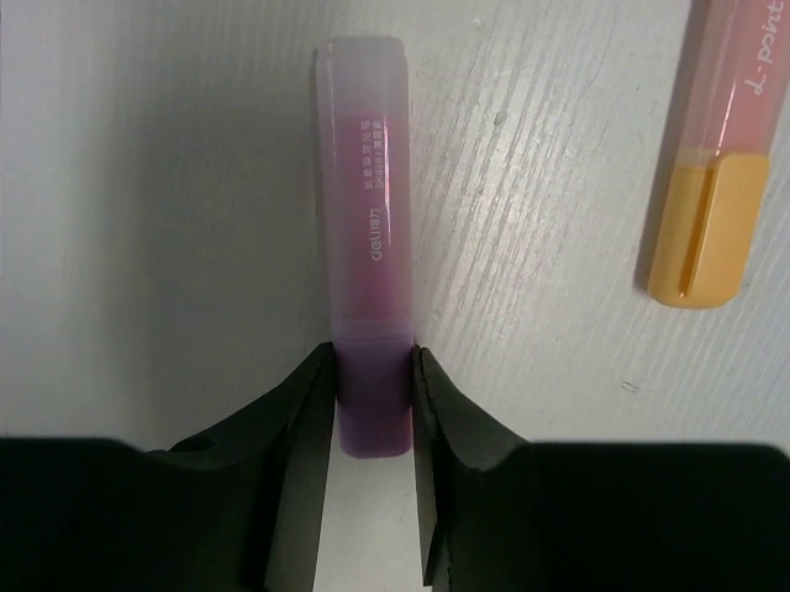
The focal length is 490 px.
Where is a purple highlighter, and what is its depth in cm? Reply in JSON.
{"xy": [361, 70], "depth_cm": 11.9}
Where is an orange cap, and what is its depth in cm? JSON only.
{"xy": [711, 209], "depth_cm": 12.7}
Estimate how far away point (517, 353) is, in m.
0.155
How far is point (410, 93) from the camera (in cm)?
12.9
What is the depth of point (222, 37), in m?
0.123
